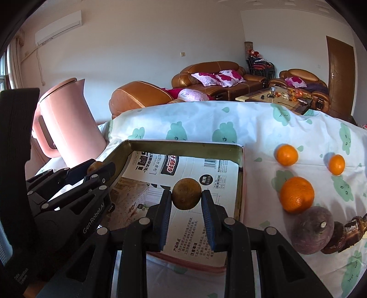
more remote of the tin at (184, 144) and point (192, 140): point (192, 140)
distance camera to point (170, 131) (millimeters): 273
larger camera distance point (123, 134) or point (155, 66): point (155, 66)
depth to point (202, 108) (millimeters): 262
